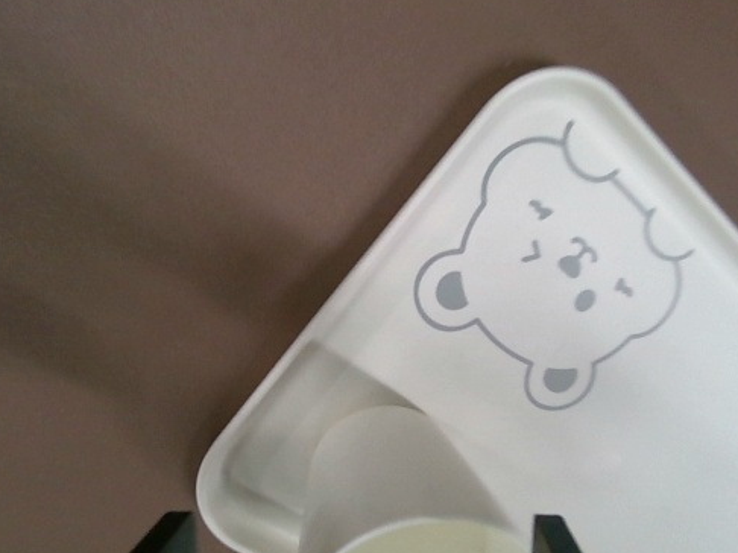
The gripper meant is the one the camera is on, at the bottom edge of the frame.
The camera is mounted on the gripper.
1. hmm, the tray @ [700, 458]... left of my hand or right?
Confirmed: right.
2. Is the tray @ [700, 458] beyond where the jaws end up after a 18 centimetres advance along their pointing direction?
No
